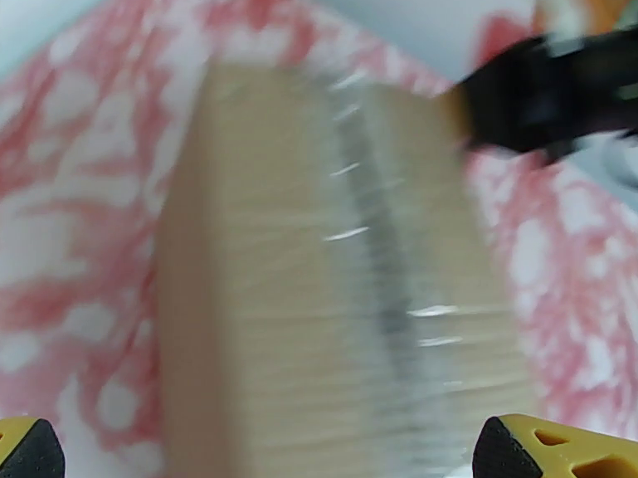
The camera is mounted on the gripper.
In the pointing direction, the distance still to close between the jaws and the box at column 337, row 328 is 3.5 in.
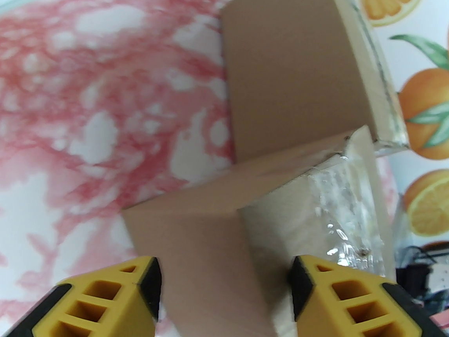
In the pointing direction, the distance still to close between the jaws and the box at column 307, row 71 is 6.5 in.
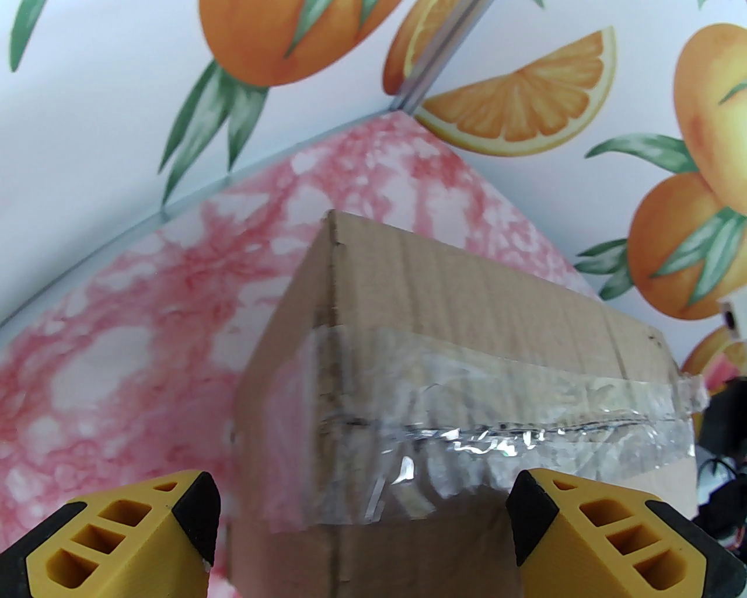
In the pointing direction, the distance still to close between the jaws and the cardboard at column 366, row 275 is 1.8 in.
